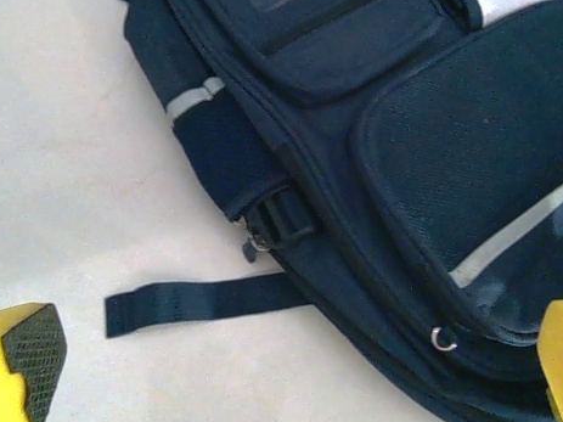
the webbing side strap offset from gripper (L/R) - Left: 6.3 cm
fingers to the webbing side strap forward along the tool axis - 17.1 cm
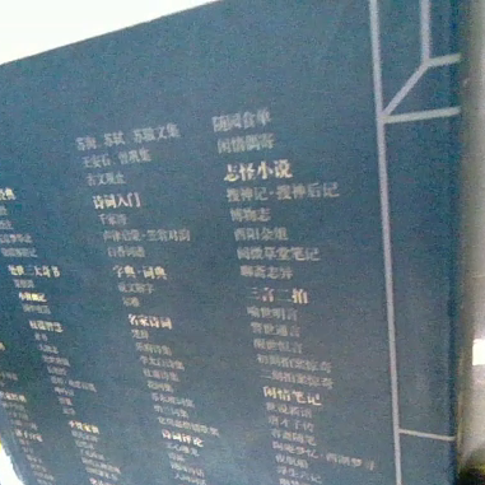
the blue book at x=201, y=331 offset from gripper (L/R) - Left: 0.5 cm
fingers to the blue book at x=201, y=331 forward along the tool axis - 1.3 cm
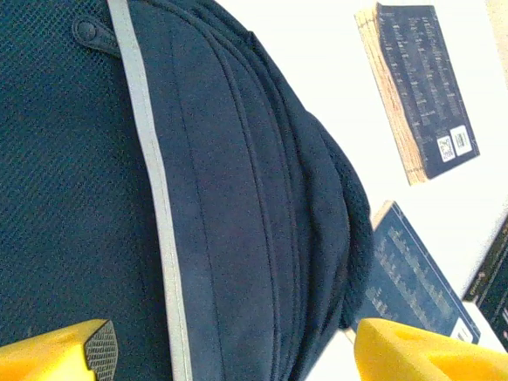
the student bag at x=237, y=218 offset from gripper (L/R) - Right: 0.2 cm
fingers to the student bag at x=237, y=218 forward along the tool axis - 8.3 cm
